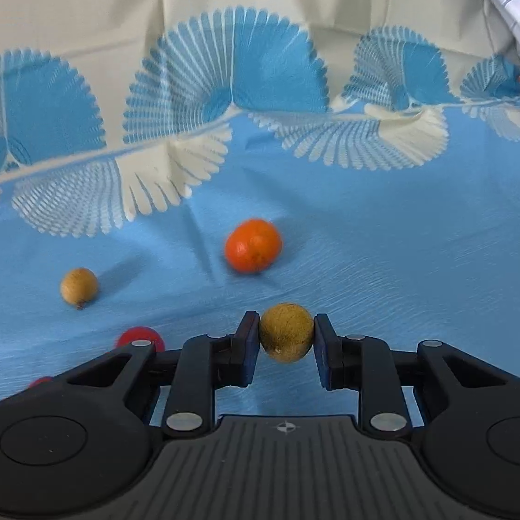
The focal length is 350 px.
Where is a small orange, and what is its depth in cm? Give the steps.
Location: (253, 246)
Endpoints: (232, 268), (274, 225)
Apparent span = √((274 − 232)² + (268 − 225)²) = 60 px
Physical span ≈ 3.9 cm
Distance = focal length × physical span / apparent span = 350 × 3.9 / 60 = 22.8 cm
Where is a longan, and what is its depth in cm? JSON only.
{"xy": [286, 332], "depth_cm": 12.2}
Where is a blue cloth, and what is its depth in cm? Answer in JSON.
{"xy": [453, 262], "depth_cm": 24.1}
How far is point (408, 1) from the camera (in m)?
0.442
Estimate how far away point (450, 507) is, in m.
0.035
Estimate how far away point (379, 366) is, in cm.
8.1
